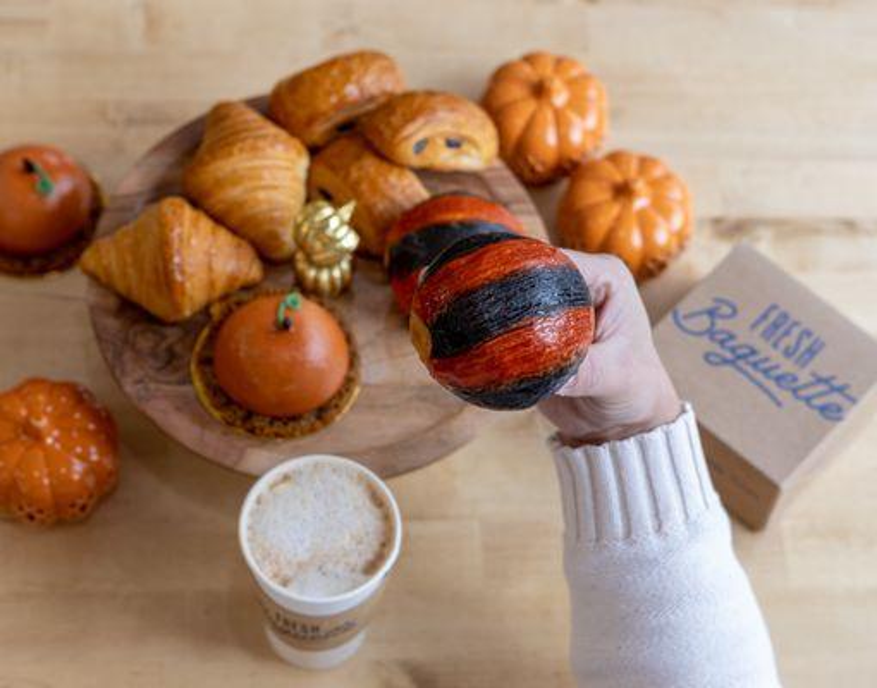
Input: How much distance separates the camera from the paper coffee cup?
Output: 89.8cm
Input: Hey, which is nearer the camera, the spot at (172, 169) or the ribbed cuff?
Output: the ribbed cuff
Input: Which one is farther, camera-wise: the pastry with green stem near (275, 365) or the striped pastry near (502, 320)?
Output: the pastry with green stem
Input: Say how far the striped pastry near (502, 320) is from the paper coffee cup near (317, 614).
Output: 23.2cm
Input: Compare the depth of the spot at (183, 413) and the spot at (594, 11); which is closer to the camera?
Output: the spot at (183, 413)
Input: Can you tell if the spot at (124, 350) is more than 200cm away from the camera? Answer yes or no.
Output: no
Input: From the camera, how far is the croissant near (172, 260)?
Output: 99.7cm
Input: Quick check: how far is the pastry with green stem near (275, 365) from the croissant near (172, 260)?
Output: 9.3cm
